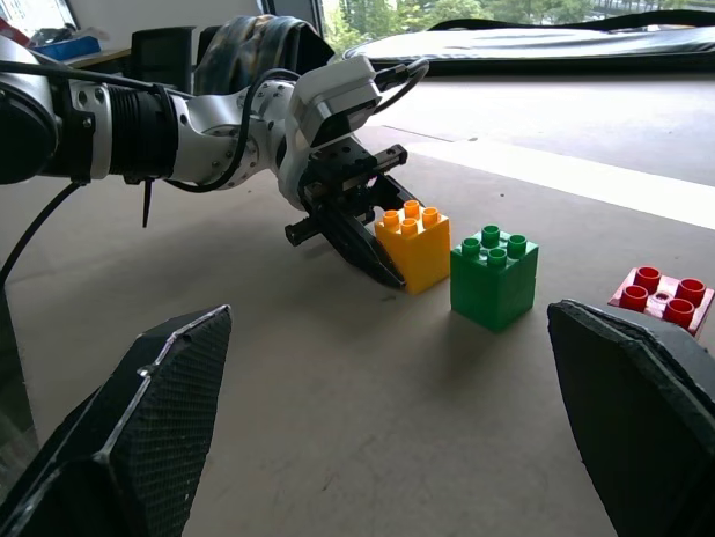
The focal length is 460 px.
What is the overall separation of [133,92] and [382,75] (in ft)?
0.52

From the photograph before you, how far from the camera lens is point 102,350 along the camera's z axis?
26.4 cm

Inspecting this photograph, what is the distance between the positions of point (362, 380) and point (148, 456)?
16.1 centimetres

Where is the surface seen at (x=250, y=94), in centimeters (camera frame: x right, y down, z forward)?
(-7.6, -12.3, 32.2)

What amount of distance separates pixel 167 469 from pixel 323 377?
6.22 inches

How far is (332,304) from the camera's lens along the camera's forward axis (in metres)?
0.27

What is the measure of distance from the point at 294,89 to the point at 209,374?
0.719 ft

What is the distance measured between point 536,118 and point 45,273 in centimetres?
47.1

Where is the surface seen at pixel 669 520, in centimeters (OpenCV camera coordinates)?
(4.3, 3.5, 6.3)

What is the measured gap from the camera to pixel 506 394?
20.2 centimetres

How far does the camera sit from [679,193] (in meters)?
0.31

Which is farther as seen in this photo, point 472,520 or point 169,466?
point 472,520

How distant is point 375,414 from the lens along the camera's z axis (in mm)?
203

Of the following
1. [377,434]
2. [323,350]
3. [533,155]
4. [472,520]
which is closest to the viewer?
[472,520]

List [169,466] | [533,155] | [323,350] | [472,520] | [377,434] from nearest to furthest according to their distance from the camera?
[169,466] < [472,520] < [377,434] < [323,350] < [533,155]

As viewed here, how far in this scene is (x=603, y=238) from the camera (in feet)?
0.93

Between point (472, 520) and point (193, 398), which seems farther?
point (472, 520)

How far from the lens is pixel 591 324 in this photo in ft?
0.27

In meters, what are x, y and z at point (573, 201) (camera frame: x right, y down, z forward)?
(0.152, -0.047, 0.324)

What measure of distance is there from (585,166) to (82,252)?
1.359 feet

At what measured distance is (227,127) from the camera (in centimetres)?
32.0

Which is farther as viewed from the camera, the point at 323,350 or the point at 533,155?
the point at 533,155

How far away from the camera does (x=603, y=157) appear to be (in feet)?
1.23
